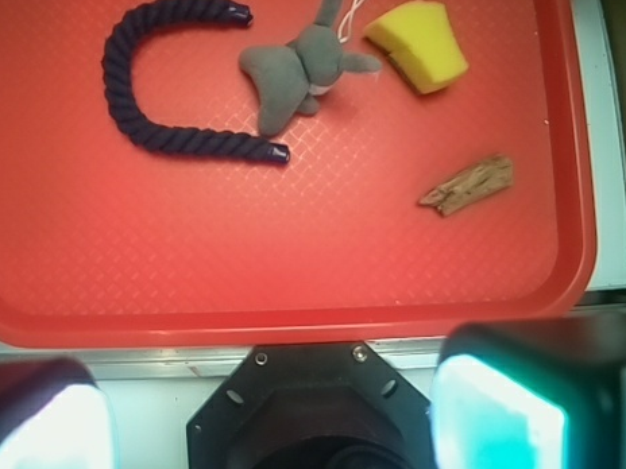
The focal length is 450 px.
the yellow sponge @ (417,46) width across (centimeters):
4.1
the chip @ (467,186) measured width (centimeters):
2.2
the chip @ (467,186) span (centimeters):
6.0
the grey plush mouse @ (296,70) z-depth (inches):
10.2
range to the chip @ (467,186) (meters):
0.277
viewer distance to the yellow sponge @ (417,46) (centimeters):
26.7
